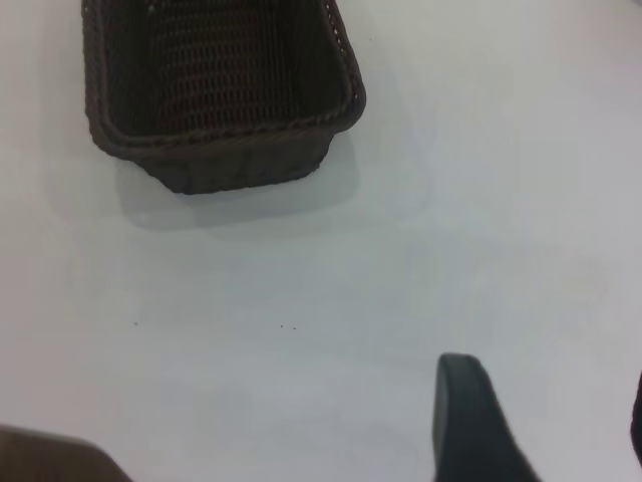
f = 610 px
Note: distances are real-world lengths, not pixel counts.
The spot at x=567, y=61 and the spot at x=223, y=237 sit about 16.0 inches from each other.
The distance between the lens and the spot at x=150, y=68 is 22.0 inches.
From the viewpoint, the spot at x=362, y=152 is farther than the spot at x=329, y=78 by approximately 3.7 inches.
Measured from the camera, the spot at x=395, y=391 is 17.5 inches away.
